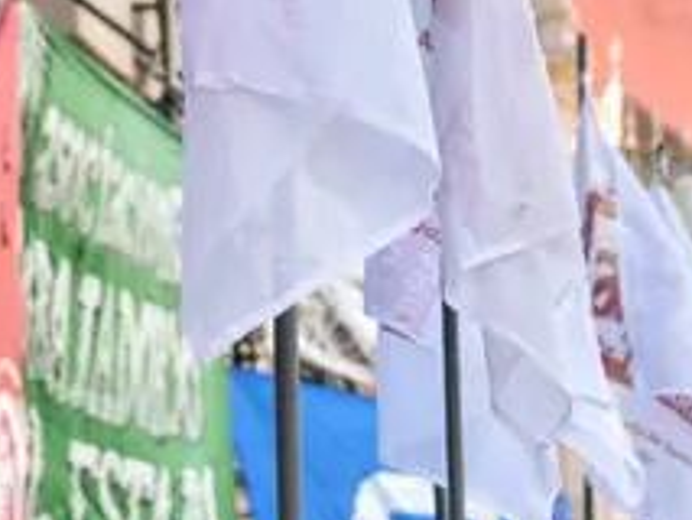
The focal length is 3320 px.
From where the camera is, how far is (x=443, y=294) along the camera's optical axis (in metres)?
8.12

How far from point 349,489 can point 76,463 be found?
11.5ft

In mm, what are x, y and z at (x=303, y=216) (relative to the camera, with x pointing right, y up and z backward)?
(-86, 89, -6722)

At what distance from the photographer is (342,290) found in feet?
55.3

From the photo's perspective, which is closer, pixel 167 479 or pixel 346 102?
pixel 346 102

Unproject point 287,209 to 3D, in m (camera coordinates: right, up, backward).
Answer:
(-0.12, 0.10, -6.72)

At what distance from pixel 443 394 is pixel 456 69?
1040 mm

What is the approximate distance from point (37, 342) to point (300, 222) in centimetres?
428

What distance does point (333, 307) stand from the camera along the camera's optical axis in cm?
1679

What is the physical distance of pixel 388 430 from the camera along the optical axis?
934cm

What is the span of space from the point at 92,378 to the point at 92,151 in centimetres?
84

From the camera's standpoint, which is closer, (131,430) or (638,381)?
(131,430)

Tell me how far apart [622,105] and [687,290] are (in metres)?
31.7

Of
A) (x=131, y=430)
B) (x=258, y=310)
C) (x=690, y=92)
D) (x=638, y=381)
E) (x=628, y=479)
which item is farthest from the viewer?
(x=690, y=92)

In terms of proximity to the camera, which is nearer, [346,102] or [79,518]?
[346,102]

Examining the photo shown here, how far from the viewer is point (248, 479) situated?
14250 millimetres

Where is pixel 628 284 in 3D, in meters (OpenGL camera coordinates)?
(1.30, -0.11, -15.32)

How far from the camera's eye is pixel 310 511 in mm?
14369

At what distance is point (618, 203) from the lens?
50.2 feet

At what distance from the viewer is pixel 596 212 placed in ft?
44.6

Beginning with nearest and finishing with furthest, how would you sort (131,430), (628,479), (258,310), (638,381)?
1. (258,310)
2. (628,479)
3. (131,430)
4. (638,381)

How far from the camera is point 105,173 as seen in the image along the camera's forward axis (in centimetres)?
1206

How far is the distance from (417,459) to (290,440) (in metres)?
2.38
